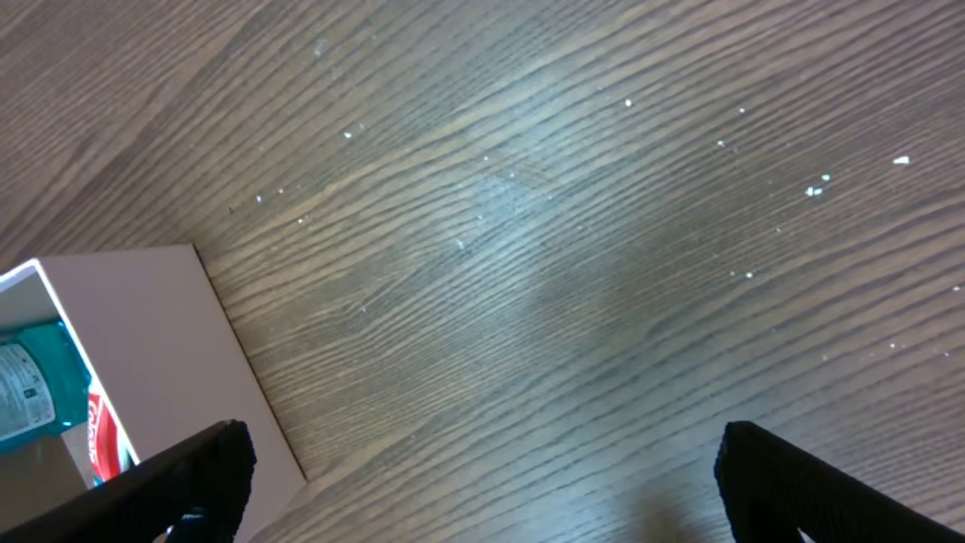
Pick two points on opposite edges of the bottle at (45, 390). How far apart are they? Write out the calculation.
Physical size: about 7.4 cm
Edge pixels: (45, 325), (45, 433)
Size in the image = 433 - 325 = 108 px
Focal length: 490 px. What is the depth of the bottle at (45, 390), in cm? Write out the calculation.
Depth = focal length * physical size / size in the image = 490 * 7.4 / 108 = 33.6 cm
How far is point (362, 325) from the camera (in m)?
0.32
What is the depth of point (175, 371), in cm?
28.2
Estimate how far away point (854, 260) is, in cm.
25.9
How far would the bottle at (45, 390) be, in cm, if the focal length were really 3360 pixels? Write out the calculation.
Depth = focal length * physical size / size in the image = 3360 * 7.4 / 108 = 230.2 cm
